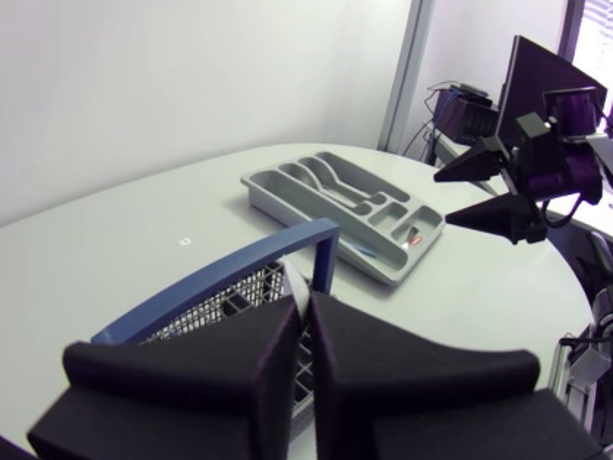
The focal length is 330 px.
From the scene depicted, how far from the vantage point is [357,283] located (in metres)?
0.53

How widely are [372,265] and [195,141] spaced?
54.3 centimetres

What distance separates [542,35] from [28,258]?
2567mm

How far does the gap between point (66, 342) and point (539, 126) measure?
1.982ft

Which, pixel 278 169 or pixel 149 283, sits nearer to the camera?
pixel 149 283

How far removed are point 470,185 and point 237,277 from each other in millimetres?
960

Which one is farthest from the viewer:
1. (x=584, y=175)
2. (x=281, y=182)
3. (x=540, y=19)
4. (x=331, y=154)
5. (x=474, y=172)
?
(x=540, y=19)

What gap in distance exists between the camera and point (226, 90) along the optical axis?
2.509ft

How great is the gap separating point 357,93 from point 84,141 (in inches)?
38.05

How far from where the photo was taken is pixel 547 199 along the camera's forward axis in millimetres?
295

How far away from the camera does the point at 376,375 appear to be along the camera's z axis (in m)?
0.04

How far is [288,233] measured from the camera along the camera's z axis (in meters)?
0.24

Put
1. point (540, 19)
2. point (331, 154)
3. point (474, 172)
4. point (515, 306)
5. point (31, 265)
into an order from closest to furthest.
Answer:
point (474, 172), point (31, 265), point (515, 306), point (331, 154), point (540, 19)

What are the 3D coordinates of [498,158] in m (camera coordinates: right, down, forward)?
(0.227, -0.082, 0.340)

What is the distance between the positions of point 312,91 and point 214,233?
64.2 cm

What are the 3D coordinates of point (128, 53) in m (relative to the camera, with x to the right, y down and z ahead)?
(-0.360, -0.348, 0.526)

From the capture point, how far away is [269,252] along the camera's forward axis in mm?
219

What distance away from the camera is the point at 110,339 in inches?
5.79

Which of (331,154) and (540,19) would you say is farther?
(540,19)

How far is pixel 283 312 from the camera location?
8.4 centimetres

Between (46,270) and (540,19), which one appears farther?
(540,19)

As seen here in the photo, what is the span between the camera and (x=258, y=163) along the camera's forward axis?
83.7cm

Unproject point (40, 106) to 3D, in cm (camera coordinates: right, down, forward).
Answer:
(-49.7, -22.1, 43.6)
